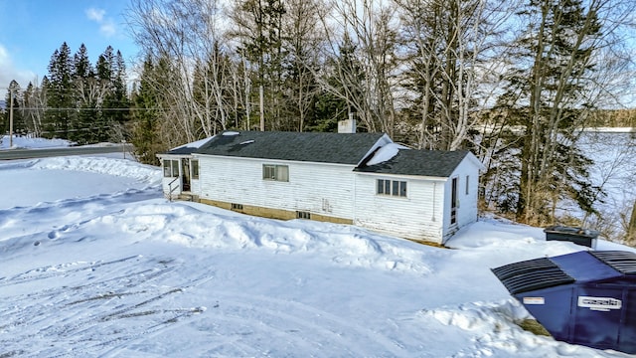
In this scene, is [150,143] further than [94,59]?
No

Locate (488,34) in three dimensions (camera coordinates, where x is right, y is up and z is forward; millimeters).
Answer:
(7696, 6529, 17359)

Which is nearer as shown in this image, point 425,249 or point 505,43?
point 425,249

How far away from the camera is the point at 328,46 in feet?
78.5

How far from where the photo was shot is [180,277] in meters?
9.30

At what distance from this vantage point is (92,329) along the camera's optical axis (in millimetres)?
6684

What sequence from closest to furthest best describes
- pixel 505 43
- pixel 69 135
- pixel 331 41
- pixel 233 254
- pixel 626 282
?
1. pixel 626 282
2. pixel 233 254
3. pixel 505 43
4. pixel 331 41
5. pixel 69 135

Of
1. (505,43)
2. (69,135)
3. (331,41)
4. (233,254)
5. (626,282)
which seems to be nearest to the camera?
(626,282)

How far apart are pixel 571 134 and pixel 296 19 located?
18257 mm

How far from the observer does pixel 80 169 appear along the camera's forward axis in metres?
29.1

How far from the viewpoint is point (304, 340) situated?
6289 millimetres

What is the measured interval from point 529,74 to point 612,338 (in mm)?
16306

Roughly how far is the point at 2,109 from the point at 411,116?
65064 mm

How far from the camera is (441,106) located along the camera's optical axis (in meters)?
20.8

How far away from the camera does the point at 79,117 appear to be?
162 ft

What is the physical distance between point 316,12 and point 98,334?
2323 cm

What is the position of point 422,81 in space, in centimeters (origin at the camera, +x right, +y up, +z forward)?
(610, 570, 2238)

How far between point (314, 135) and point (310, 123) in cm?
1135

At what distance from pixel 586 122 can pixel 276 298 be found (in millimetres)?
17484

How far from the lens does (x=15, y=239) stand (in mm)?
11805

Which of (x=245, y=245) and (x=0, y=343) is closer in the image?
(x=0, y=343)

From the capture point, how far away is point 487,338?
6.16 metres

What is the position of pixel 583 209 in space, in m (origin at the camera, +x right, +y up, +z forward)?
(12.86, -1.47, 18.59)
